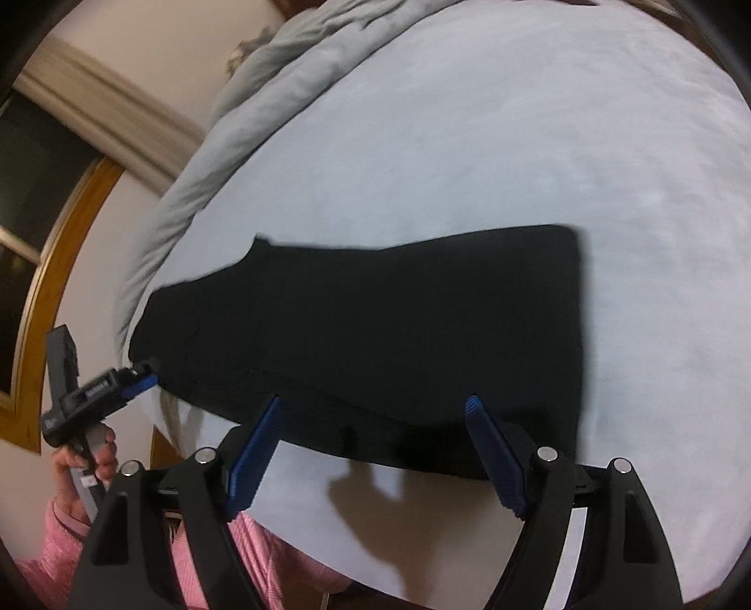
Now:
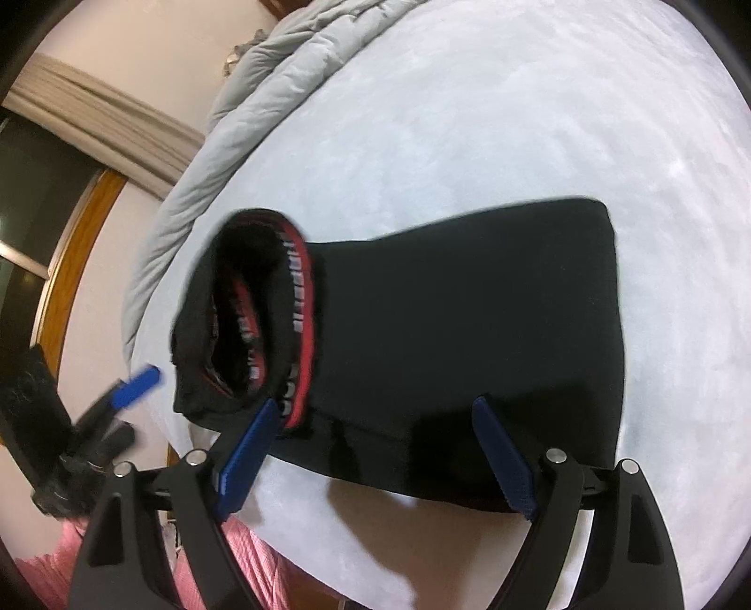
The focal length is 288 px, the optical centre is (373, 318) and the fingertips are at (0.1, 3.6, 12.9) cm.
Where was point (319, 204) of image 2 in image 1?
[326, 211]
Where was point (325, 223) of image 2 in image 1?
[333, 229]
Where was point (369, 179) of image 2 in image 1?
[376, 191]
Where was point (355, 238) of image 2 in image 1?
[363, 246]
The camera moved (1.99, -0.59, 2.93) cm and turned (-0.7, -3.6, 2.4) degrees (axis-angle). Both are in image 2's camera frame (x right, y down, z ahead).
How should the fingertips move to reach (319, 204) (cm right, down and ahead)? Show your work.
Match in image 1: (326, 211)
Lens distortion: small
With the camera's turn undone = (326, 211) rotated by (0.7, 3.6, -2.4) degrees = (340, 210)
Disparity in x = 340 - 319 = 21 px
Pixels from centre = 340 - 373 = -33 px
Depth = (focal length · move right - pixels from centre · move ahead) / disparity = (288 · 1.99 - (-33) · 2.93) / 21 = (573.12 - (-96.69)) / 21 = 669.81 / 21 = 31.9 cm
Right of the camera ≈ -6.4 cm
Down from the camera ≈ -13.5 cm
Offset = (right, down, depth) - fingertips = (-6.4, -13.5, 31.9) - (0.1, 3.6, 12.9) = (-6.5, -17.1, 19.0) cm
Would the fingertips close on that exact spot? no
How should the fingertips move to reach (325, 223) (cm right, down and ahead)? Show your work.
Match in image 1: (333, 229)
Lens distortion: small
With the camera's turn undone = (333, 229) rotated by (0.7, 3.6, -2.4) degrees = (347, 227)
Disparity in x = 347 - 325 = 22 px
Pixels from centre = 347 - 373 = -26 px
Depth = (focal length · move right - pixels from centre · move ahead) / disparity = (288 · 1.99 - (-26) · 2.93) / 22 = (573.12 - (-76.18)) / 22 = 649.3 / 22 = 29.5 cm
Right of the camera ≈ -5.2 cm
Down from the camera ≈ -10.2 cm
Offset = (right, down, depth) - fingertips = (-5.2, -10.2, 29.5) - (0.1, 3.6, 12.9) = (-5.3, -13.8, 16.6) cm
Would the fingertips close on that exact spot? no
